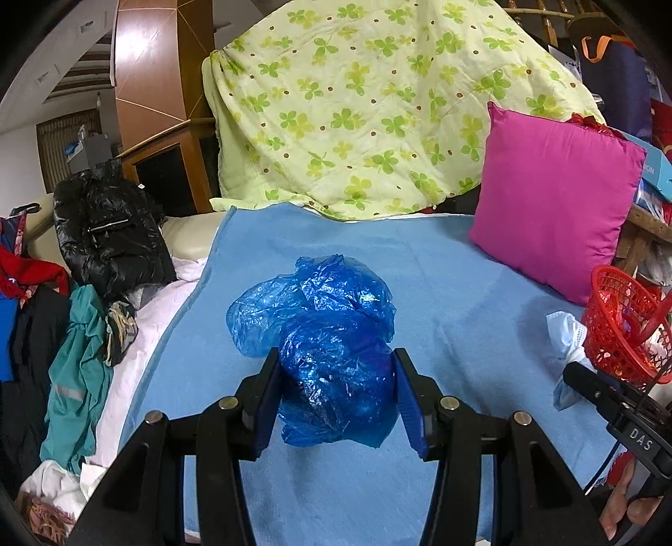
Which sits further from the lens, the spot at pixel (391, 356) or the spot at pixel (421, 332)? the spot at pixel (421, 332)
Let me know the depth of the spot at pixel (296, 502). roughly 210 millimetres
Who is nearer to the camera, the spot at pixel (362, 329) or the spot at pixel (252, 482)? the spot at pixel (362, 329)
The spot at pixel (323, 301) is how far from the camera? roughly 124 millimetres
Tell me the distance between the spot at pixel (391, 356) and the spot at pixel (296, 502). roughly 238 millimetres
